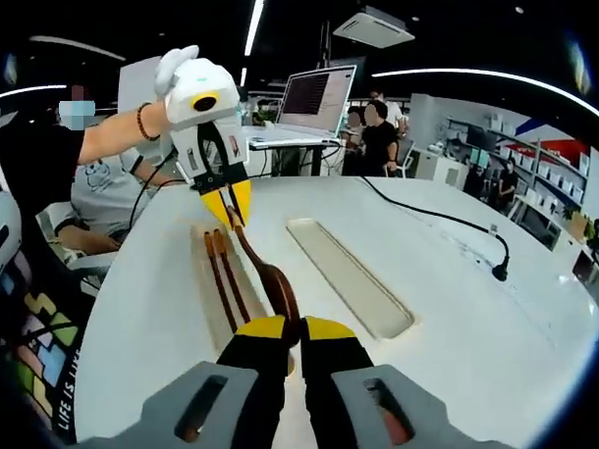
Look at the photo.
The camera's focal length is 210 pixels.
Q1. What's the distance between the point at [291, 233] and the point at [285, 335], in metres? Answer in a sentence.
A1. A string stretched from the point at [291, 233] to the point at [285, 335] would measure 0.232 m.

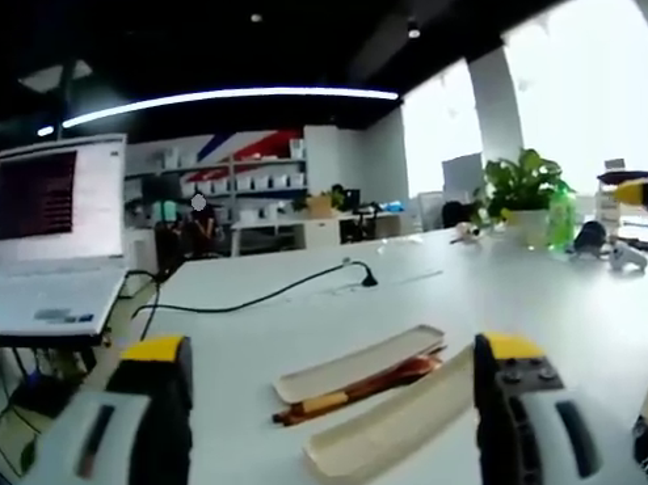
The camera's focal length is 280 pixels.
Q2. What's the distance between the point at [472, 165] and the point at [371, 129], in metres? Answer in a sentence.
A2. A string stretched from the point at [472, 165] to the point at [371, 129] would measure 2.650 m.

